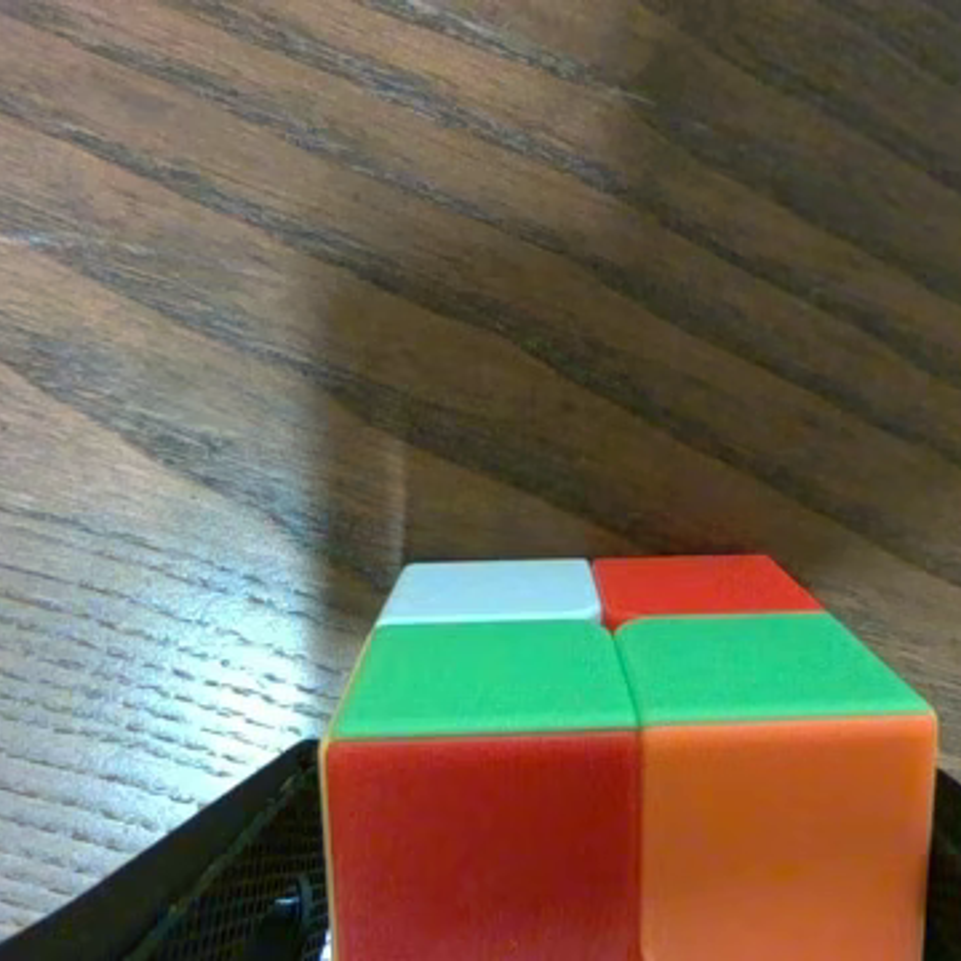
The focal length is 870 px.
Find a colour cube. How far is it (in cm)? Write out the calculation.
Position in the image: (642, 791)
Edge pixels: (324, 758), (932, 758)
Apparent size = 932 - 324 = 608 px
Real size ≈ 5.1 cm
Depth = focal length × real size / apparent size = 870 × 5.1 / 608 = 7.3 cm
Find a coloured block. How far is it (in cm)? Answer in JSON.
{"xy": [735, 583], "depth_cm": 10.7}
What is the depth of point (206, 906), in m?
0.07
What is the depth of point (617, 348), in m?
0.11
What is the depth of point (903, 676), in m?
0.12
